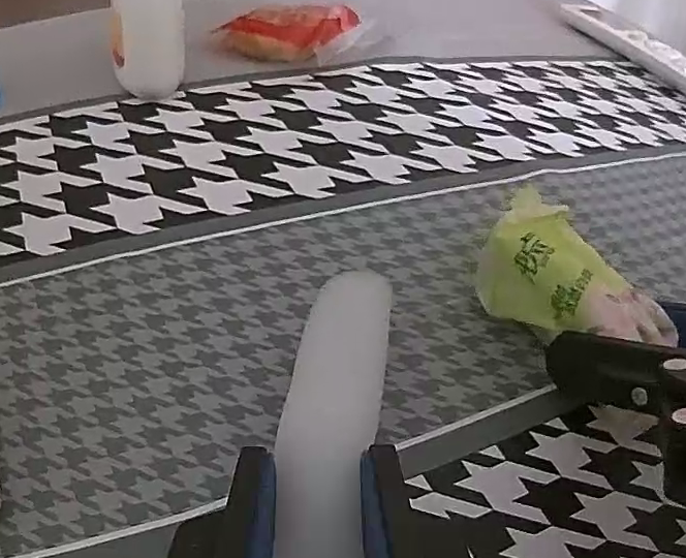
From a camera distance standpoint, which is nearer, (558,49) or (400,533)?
(400,533)

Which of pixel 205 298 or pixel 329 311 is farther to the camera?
pixel 205 298

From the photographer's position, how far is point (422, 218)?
9.84 inches

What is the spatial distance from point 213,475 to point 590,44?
45.4 cm

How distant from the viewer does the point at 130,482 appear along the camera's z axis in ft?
0.496

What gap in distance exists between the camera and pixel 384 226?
24.3cm

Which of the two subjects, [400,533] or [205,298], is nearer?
[400,533]

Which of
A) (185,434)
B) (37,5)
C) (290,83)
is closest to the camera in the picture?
(185,434)

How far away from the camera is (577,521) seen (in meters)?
0.155

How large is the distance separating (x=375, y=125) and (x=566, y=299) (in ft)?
0.526

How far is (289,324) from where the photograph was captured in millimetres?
200

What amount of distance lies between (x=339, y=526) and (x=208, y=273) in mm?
114

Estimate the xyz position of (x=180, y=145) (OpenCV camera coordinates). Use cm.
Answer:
(-7.3, -6.0, 27.5)

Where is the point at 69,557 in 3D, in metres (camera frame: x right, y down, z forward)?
(-0.065, 0.067, 0.132)

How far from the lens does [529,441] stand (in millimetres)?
174

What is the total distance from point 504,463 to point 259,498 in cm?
8.9

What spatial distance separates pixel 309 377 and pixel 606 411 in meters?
0.100

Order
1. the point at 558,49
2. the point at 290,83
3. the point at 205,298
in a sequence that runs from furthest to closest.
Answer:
1. the point at 558,49
2. the point at 290,83
3. the point at 205,298

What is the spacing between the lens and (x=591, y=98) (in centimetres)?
37.5

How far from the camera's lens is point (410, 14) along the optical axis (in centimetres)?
45.0

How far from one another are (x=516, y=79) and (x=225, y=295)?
0.857ft

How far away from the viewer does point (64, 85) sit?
316mm

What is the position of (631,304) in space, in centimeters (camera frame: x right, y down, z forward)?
(8.4, 0.7, 17.2)
